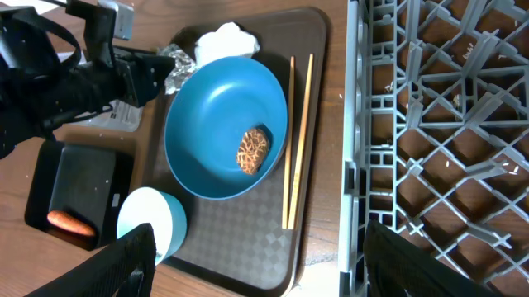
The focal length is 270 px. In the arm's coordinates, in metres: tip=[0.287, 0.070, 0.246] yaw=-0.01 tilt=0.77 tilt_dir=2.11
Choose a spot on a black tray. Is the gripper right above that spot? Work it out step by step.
Black tray: pixel (237, 252)
Spot straight below the gripper: (343, 220)
Offset right in the picture ≈ -0.167 m
Offset up in the picture ≈ -0.054 m
Picture right, in the arm's axes = (cos(yaw), sin(yaw)) = (cos(-0.01), sin(-0.01)) = (1.000, -0.010)
Picture up, in the arm's axes = (-sin(yaw), cos(yaw)) = (0.010, 1.000)
Move = offset right × picture right + offset up × picture up = -0.167 × (1.000, -0.010) + (-0.054) × (0.010, 1.000) = (-0.168, -0.052) m
Goal = tip + move = (0.287, 0.070) + (-0.168, -0.052) = (0.119, 0.018) m
Length of the move = √((-0.168)² + (-0.052)²) = 0.176 m
Lined up (within 0.02 m)? 0.176 ≥ 0.02, so no
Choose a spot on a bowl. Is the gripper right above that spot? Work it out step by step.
Bowl: pixel (230, 101)
Spot straight below the gripper: (343, 220)
Offset right in the picture ≈ -0.183 m
Offset up in the picture ≈ 0.172 m
Picture right, in the arm's axes = (cos(yaw), sin(yaw)) = (cos(-0.01), sin(-0.01)) = (1.000, -0.010)
Picture up, in the arm's axes = (-sin(yaw), cos(yaw)) = (0.010, 1.000)
Move = offset right × picture right + offset up × picture up = -0.183 × (1.000, -0.010) + 0.172 × (0.010, 1.000) = (-0.181, 0.174) m
Goal = tip + move = (0.287, 0.070) + (-0.181, 0.174) = (0.106, 0.244) m
Length of the move = √((-0.181)² + 0.174²) = 0.251 m
Lined up (within 0.02 m)? 0.251 ≥ 0.02, so no
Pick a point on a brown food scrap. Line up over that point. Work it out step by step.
Brown food scrap: pixel (254, 147)
Spot straight below the gripper: (343, 220)
Offset right in the picture ≈ -0.128 m
Offset up in the picture ≈ 0.090 m
Picture right, in the arm's axes = (cos(yaw), sin(yaw)) = (cos(-0.01), sin(-0.01)) = (1.000, -0.010)
Picture up, in the arm's axes = (-sin(yaw), cos(yaw)) = (0.010, 1.000)
Move = offset right × picture right + offset up × picture up = -0.128 × (1.000, -0.010) + 0.090 × (0.010, 1.000) = (-0.127, 0.091) m
Goal = tip + move = (0.287, 0.070) + (-0.127, 0.091) = (0.160, 0.161) m
Length of the move = √((-0.127)² + 0.091²) = 0.156 m
Lined up before moving (within 0.02 m)? 0.156 ≥ 0.02, so no
